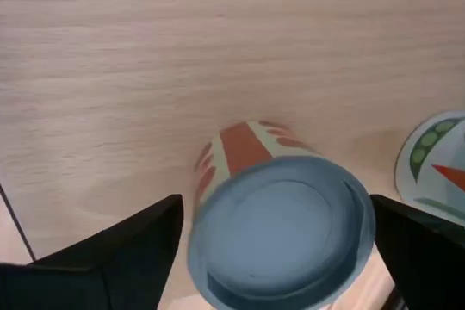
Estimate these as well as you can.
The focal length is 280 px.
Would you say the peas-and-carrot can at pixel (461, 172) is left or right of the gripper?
right
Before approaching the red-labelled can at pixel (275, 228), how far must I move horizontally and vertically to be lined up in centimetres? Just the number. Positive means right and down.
-0.2, 0.2
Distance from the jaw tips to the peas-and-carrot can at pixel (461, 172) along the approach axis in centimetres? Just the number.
1.4
